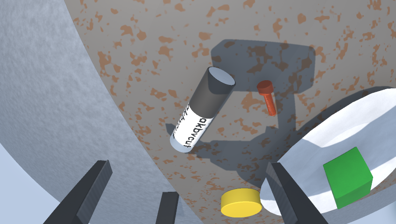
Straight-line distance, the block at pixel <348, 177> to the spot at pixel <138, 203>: 258.1 cm.
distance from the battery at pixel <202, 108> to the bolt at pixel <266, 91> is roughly 4.5 cm
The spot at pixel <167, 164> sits 19.3 cm from the camera.
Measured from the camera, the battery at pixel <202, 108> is 11.9 cm away.
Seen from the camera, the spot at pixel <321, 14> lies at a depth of 9.0 cm.
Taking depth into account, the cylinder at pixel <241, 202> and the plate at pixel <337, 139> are 12.9 cm apart.
